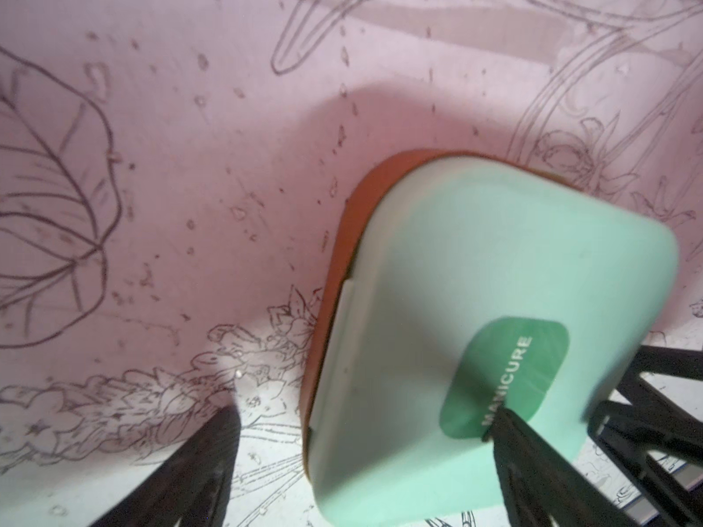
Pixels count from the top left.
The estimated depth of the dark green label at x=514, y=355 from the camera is three inches.
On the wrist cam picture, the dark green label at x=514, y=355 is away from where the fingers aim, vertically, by one inch up.
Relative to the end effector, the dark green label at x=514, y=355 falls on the right.
